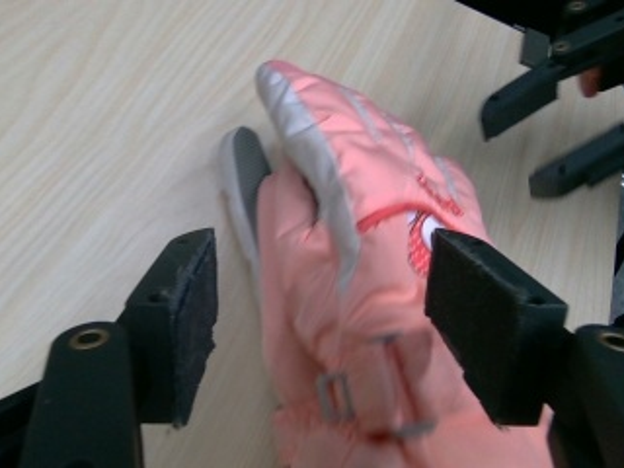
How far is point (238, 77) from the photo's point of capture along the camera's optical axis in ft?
0.905

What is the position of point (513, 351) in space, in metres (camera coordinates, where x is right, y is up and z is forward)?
(0.034, -0.020, 0.074)

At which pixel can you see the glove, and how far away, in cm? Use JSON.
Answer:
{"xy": [342, 223], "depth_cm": 16.2}

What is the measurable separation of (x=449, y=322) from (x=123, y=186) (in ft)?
0.626

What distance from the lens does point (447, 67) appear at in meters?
0.322

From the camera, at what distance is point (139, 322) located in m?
0.070

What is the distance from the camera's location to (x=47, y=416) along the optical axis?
5.1 centimetres

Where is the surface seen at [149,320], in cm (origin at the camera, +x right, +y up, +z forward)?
(-2.8, -1.5, 7.0)

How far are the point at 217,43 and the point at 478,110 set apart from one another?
0.621 feet

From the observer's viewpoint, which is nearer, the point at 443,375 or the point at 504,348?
the point at 504,348

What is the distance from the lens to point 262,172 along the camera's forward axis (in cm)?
22.2

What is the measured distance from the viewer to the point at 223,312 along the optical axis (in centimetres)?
20.8

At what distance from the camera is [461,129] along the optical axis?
297mm

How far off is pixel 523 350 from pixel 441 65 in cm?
29.4

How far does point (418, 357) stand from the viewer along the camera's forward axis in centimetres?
12.0

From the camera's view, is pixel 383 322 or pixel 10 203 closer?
pixel 383 322

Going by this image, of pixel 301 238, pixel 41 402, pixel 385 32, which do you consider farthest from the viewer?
pixel 385 32

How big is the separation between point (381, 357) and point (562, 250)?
0.199 metres
